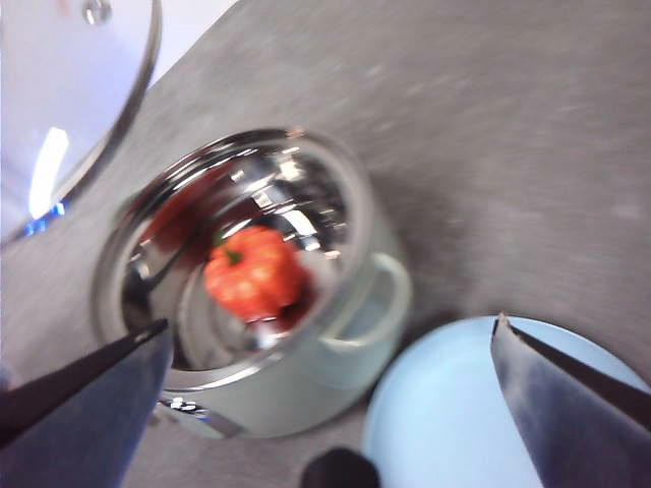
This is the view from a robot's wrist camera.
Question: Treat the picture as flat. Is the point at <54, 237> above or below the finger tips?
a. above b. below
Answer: a

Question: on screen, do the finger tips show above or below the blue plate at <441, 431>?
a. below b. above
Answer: b

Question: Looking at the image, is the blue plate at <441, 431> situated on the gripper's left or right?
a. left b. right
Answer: b

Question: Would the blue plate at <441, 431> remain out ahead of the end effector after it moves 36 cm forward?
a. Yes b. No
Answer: b

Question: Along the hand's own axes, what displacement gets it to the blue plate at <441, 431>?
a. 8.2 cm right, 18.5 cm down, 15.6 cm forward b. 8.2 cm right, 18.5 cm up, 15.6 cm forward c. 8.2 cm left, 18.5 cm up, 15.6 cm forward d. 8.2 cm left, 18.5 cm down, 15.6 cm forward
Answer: a

